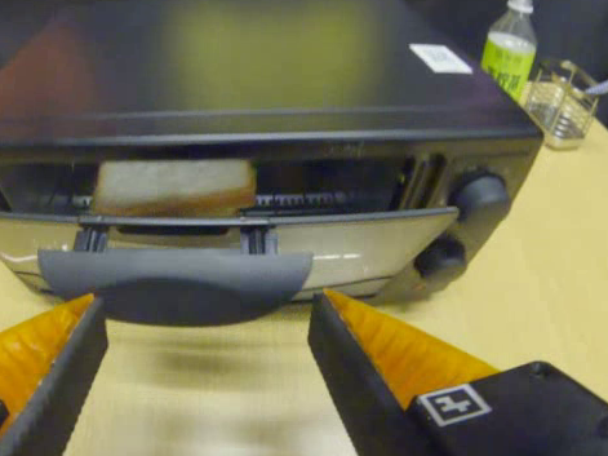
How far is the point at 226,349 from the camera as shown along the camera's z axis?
285 millimetres

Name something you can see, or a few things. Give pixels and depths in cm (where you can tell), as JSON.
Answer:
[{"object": "green-labelled bottle", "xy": [510, 48], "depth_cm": 42.0}, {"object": "round wooden table", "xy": [599, 278]}, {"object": "dark handle", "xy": [176, 278]}, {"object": "black toaster oven", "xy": [238, 110], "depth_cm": 18.5}]

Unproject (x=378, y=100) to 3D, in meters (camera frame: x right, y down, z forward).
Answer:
(0.040, -0.072, 0.202)

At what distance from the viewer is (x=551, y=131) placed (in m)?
0.501

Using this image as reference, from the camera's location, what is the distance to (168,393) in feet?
0.832

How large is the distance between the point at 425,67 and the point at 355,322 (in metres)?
0.181

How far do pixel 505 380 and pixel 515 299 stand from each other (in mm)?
274

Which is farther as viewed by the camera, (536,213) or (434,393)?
(536,213)

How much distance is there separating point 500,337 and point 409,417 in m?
0.256

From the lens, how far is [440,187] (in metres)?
0.213

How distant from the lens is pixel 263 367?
0.910 ft

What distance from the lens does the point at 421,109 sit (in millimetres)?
199

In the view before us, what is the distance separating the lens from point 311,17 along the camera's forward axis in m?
0.277

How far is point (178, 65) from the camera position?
21.2 centimetres

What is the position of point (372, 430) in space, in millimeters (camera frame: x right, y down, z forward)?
(22, 64, 99)

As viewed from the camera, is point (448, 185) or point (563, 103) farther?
point (563, 103)

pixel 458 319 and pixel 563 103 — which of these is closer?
pixel 458 319

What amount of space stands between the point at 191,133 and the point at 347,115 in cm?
7.4
